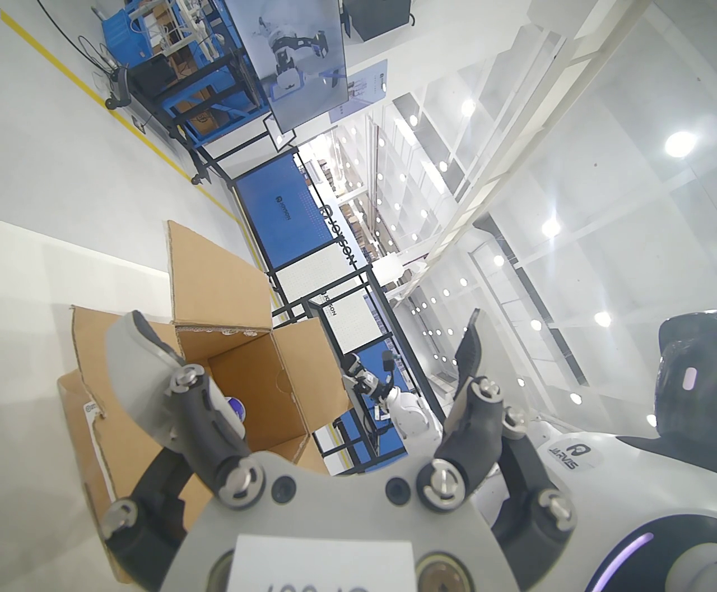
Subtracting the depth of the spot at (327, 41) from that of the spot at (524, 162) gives 2.63 m.
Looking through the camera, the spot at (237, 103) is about 2.53 m away.
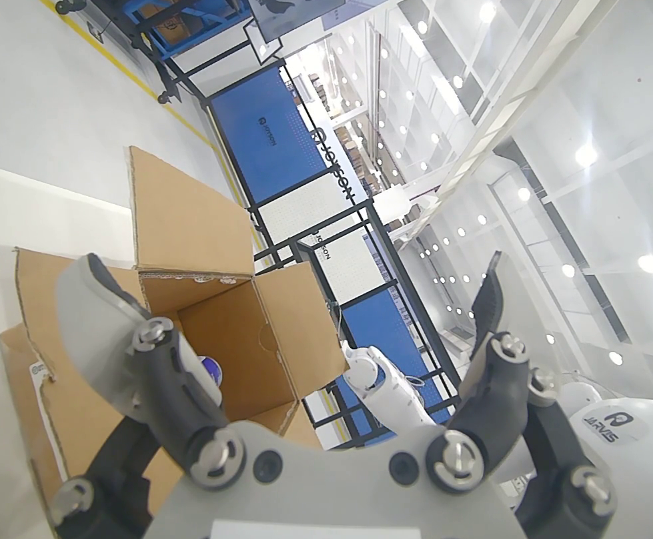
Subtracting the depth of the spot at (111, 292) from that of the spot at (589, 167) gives 4.31 m.
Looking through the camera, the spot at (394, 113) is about 5.80 m away.
